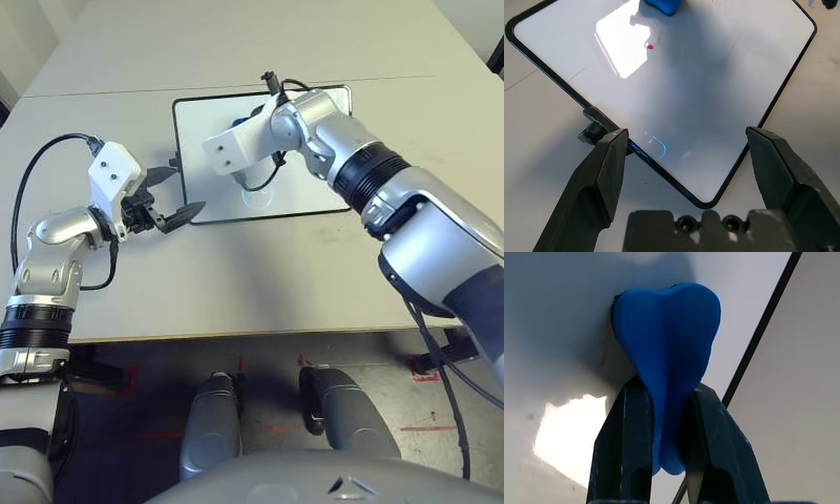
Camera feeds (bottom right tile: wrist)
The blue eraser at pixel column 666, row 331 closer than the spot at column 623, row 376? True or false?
True.
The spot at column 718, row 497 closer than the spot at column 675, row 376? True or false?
True.
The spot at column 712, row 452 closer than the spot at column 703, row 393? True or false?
True.
